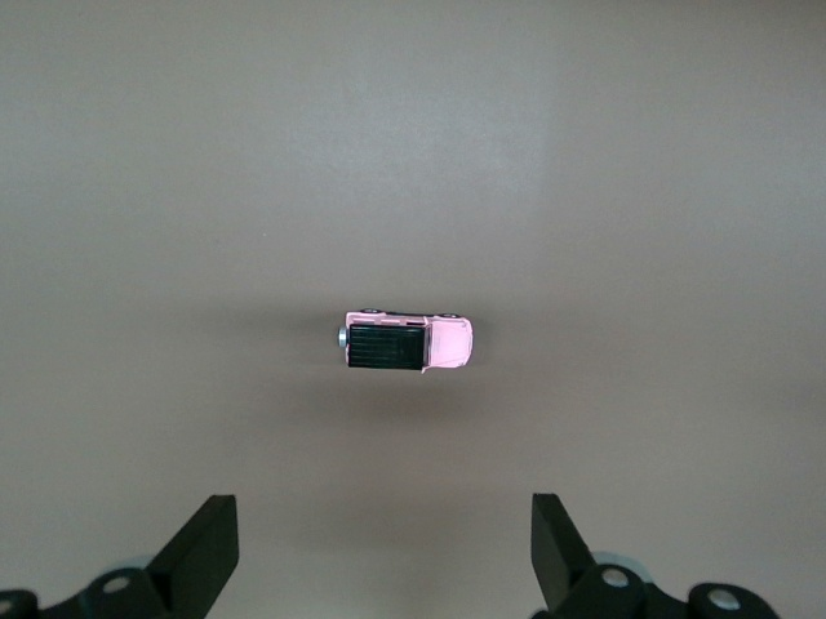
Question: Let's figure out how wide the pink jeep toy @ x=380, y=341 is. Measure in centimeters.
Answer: About 5 centimeters across.

